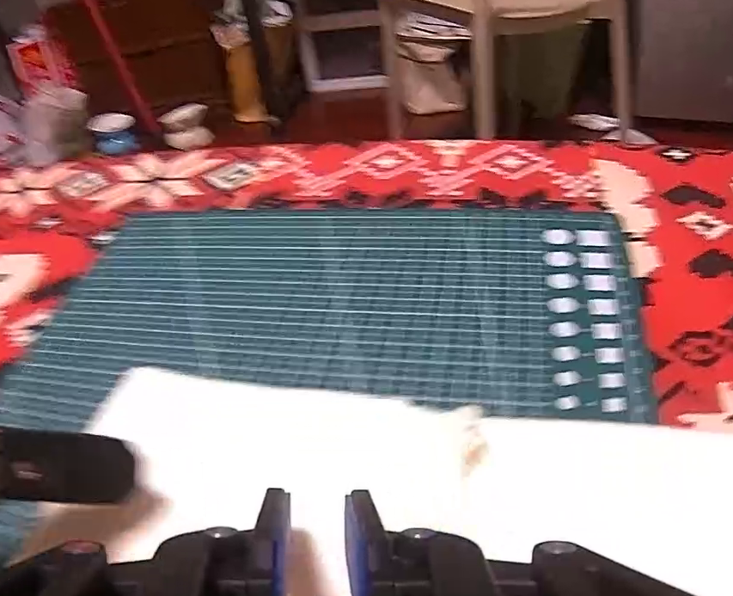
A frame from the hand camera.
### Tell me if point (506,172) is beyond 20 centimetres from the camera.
Yes.

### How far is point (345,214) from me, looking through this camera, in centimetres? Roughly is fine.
36 centimetres.

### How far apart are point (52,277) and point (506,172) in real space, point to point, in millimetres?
283 millimetres.

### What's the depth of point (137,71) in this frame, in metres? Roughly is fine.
1.68 metres.

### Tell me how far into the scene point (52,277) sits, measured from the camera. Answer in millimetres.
353 millimetres.

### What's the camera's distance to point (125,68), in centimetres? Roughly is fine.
158 centimetres.

